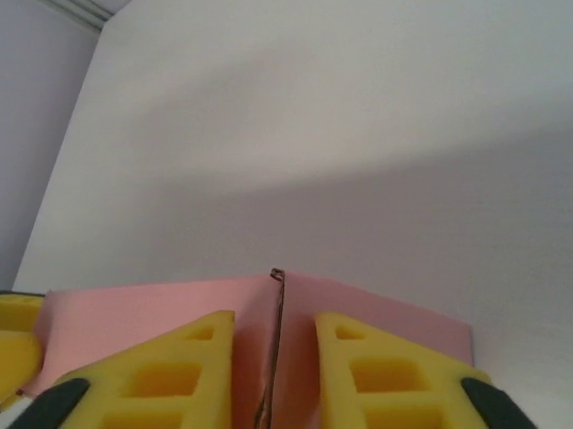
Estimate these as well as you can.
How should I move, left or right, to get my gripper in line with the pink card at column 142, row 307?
left

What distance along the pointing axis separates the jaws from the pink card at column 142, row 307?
0.026 meters

